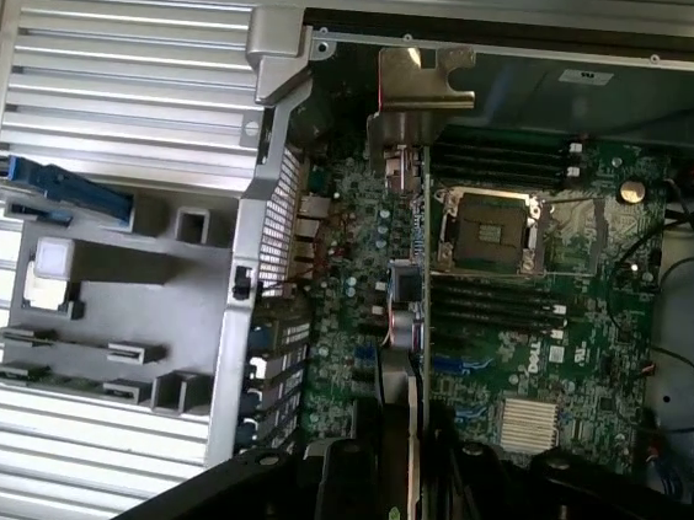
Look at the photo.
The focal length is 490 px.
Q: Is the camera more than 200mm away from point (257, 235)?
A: yes
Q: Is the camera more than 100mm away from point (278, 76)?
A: yes
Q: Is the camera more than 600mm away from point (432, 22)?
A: no
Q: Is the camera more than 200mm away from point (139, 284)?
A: yes
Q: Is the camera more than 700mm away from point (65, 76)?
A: no
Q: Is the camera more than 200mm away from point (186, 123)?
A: yes
